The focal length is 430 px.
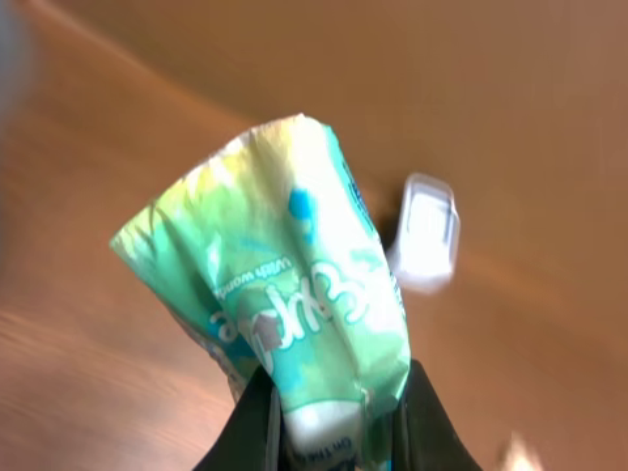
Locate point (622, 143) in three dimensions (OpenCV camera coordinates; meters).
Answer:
(0.391, -0.117, 0.525)

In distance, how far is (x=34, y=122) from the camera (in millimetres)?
513

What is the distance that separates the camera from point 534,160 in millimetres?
582

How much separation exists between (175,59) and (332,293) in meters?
0.64

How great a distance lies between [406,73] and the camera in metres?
0.54

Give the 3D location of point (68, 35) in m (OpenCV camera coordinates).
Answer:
(-0.339, -0.276, 0.590)

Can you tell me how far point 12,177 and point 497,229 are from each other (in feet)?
2.25

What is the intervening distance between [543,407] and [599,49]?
51.1 centimetres

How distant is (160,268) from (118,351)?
41.0cm

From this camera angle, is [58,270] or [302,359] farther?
[58,270]

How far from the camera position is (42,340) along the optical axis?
415 millimetres

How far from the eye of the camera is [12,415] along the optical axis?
1.247 feet

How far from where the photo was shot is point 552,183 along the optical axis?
603 millimetres

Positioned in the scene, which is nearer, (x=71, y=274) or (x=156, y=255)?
(x=156, y=255)

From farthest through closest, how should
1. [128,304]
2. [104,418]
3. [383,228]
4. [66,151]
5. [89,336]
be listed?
1. [383,228]
2. [66,151]
3. [128,304]
4. [89,336]
5. [104,418]

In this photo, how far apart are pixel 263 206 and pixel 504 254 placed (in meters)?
0.76

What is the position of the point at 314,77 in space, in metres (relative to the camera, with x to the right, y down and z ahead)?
(0.001, -0.215, 0.579)

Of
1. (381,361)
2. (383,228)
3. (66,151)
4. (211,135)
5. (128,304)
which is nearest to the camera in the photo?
(381,361)

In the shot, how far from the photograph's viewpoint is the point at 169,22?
574mm

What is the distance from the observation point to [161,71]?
0.63m

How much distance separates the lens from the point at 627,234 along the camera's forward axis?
2.098ft

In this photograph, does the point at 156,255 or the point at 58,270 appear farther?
the point at 58,270

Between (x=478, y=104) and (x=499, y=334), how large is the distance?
366mm
